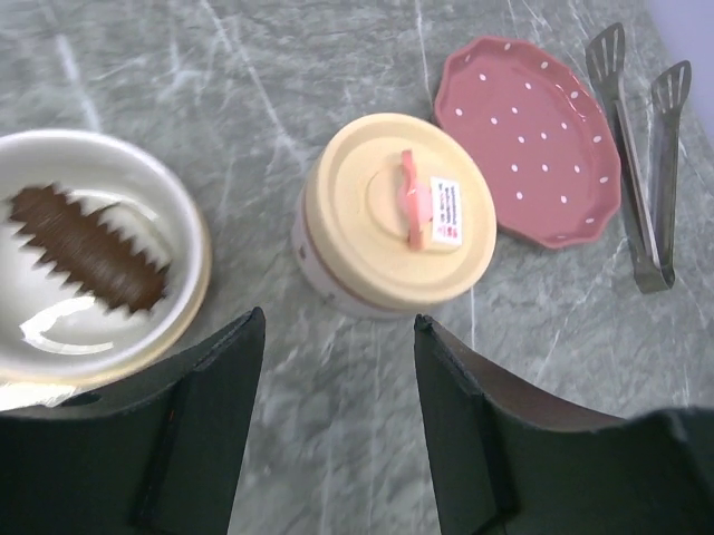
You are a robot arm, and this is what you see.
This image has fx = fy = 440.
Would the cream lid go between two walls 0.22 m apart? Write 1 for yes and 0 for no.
1

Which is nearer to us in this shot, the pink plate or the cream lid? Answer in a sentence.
Weighing the pink plate against the cream lid for camera distance, the nearer is the cream lid.

